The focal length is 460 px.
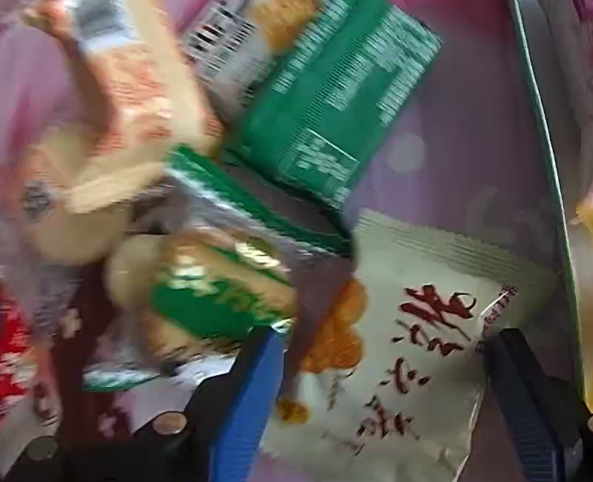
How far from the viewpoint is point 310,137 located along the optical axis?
138mm

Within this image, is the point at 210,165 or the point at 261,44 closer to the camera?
the point at 210,165

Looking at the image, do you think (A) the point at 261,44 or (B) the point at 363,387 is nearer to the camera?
(B) the point at 363,387

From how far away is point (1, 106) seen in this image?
24.8 cm

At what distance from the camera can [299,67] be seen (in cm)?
13.6

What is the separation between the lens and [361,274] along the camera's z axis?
129 millimetres

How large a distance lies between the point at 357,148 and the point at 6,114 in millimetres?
238

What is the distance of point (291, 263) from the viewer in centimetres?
14.9

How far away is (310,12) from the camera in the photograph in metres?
0.158

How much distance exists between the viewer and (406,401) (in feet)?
0.384

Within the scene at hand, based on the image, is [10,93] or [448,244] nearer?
[448,244]

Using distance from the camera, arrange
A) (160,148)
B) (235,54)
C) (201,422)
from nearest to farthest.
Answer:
(201,422), (160,148), (235,54)

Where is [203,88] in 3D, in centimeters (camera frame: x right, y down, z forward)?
(-3.7, -5.7, 16.6)

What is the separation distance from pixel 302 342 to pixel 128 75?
10.2cm

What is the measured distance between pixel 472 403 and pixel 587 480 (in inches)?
2.03

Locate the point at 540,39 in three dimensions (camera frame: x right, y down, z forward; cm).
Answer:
(8.0, -6.8, 12.7)

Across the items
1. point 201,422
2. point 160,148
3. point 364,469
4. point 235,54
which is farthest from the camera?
point 235,54

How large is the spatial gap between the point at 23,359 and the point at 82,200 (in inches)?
4.34

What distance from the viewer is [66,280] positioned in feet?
0.636

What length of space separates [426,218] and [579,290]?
0.056 meters

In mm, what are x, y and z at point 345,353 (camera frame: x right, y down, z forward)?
(13, 32, 126)

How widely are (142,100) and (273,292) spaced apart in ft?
0.232

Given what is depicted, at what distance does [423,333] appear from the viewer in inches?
4.66
